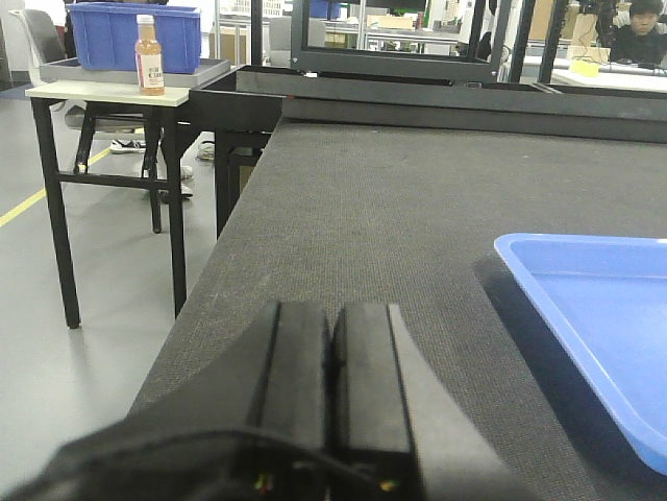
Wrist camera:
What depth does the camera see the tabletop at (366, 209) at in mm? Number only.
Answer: 589
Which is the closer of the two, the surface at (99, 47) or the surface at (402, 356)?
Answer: surface at (402, 356)
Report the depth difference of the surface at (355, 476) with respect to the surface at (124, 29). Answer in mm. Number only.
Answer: -1237
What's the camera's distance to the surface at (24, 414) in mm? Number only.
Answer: 1216
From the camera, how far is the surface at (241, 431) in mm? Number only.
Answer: 66
